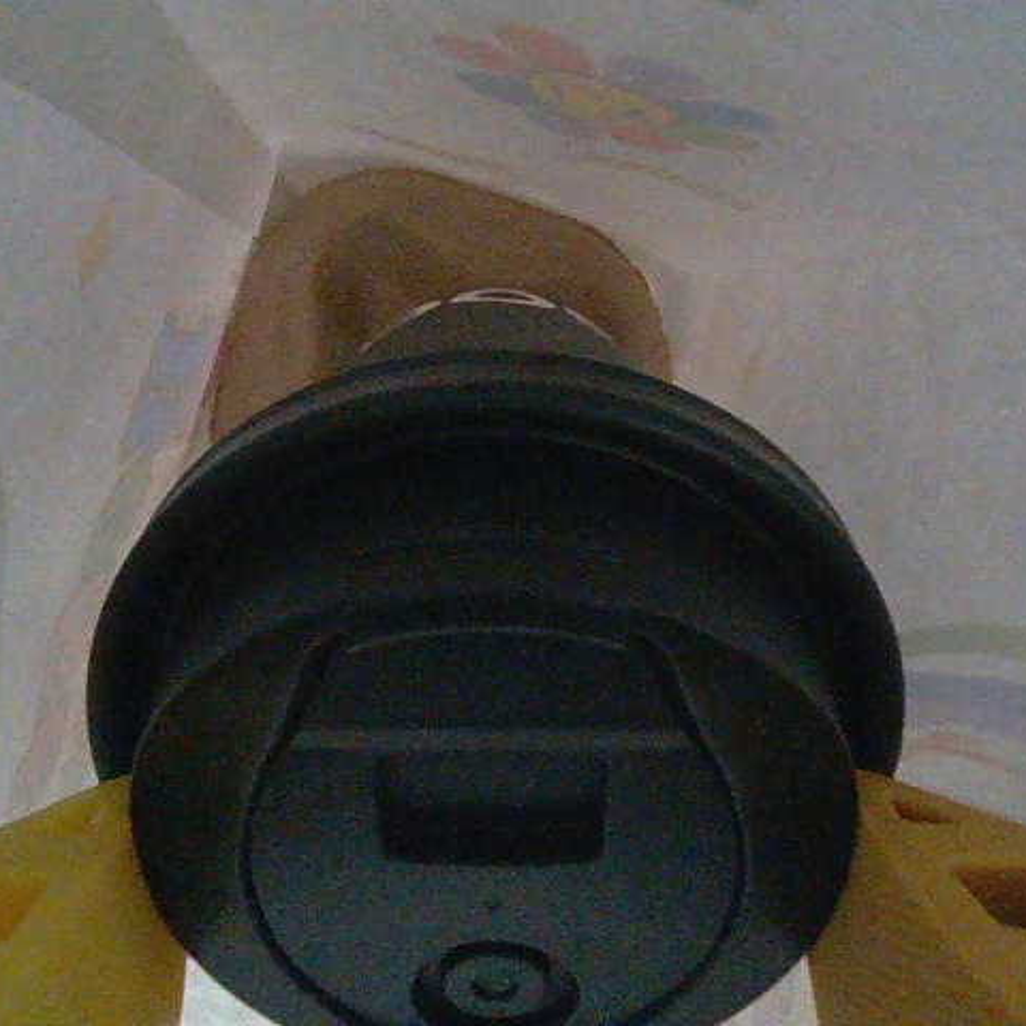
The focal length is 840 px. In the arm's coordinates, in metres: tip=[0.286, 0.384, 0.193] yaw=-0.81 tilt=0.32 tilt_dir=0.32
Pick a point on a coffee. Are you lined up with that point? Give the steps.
Coffee: pixel (492, 704)
Where the gripper would land: (495, 832)
Error right in the picture ≈ -0.002 m
Error up in the picture ≈ 0.023 m
Picture right, in the arm's axes = (cos(yaw), sin(yaw)) = (cos(-0.81), sin(-0.81)) = (0.689, -0.724)
Picture up, in the arm's axes = (-sin(yaw), cos(yaw)) = (0.724, 0.689)
Move = error right × picture right + error up × picture up = -0.002 × (0.689, -0.724) + 0.023 × (0.724, 0.689) = (0.015, 0.017) m
New position = tip + move = (0.286, 0.384) + (0.015, 0.017) = (0.301, 0.401) m
Distance to move = √(0.015² + 0.017²) = 0.023 m
Lined up (within 0.02 m)? 0.023 ≥ 0.02, so no
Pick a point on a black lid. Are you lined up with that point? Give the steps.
Black lid: pixel (514, 492)
Where the gripper would land: (495, 832)
Error right in the picture ≈ 0.003 m
Error up in the picture ≈ 0.039 m
Picture right, in the arm's axes = (cos(yaw), sin(yaw)) = (cos(-0.81), sin(-0.81)) = (0.689, -0.724)
Picture up, in the arm's axes = (-sin(yaw), cos(yaw)) = (0.724, 0.689)
Move = error right × picture right + error up × picture up = 0.003 × (0.689, -0.724) + 0.039 × (0.724, 0.689) = (0.030, 0.025) m
New position = tip + move = (0.286, 0.384) + (0.030, 0.025) = (0.316, 0.409) m
Distance to move = √(0.030² + 0.025²) = 0.039 m
Lined up (within 0.02 m)? 0.039 ≥ 0.02, so no
